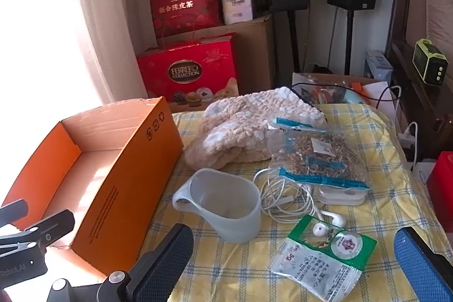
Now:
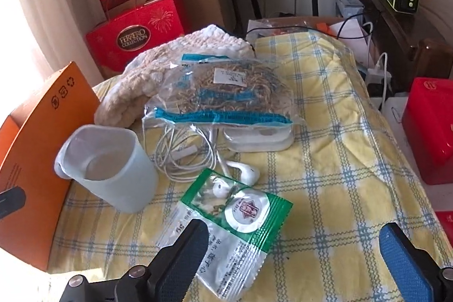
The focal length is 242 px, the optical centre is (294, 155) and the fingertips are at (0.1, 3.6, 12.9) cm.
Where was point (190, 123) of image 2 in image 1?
[305, 182]
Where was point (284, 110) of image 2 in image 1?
[362, 177]
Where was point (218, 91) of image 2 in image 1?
[317, 159]
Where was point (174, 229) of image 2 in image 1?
[285, 257]
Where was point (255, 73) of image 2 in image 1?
[337, 145]
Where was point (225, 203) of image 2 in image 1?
[328, 240]
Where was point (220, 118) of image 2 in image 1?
[327, 182]
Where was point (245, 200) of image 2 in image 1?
[345, 238]
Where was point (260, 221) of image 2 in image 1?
[356, 252]
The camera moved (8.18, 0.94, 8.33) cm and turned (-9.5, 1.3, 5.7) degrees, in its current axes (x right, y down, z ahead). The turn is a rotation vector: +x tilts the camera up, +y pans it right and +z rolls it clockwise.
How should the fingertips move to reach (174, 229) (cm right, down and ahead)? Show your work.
Match in image 1: (285, 257)
Lens distortion: too large to triangulate
Depth ≈ 15.7 cm
Right of the camera ≈ -8.8 cm
Down from the camera ≈ 5.4 cm
From the fingertips = (right, down, depth) − fingertips = (-8.8, 5.4, 15.7) − (0.1, 3.6, 12.9) = (-8.9, 1.8, 2.8) cm
Between the fingers? no
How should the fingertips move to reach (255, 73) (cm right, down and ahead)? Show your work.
Match in image 1: (337, 145)
Lens distortion: small
Corrected for the turn = (337, 145) rotated by (9.5, -1.3, -5.7) degrees = (329, 100)
Shift in x = 329 − 255 = 74 px
Pixels from centre = 329 − 294 = 35 px
Depth = (focal length × move right − pixels from centre × move ahead) ÷ shift = (242 × 8.18 − 35 × 8.33) ÷ 74 = (1979.56 − 291.55) ÷ 74 = 1688.01 ÷ 74 = 22.8 cm
Right of the camera ≈ -3.8 cm
Down from the camera ≈ -8.1 cm
From the fingertips = (right, down, depth) − fingertips = (-3.8, -8.1, 22.8) − (0.1, 3.6, 12.9) = (-3.9, -11.7, 9.9) cm
Between the fingers? no
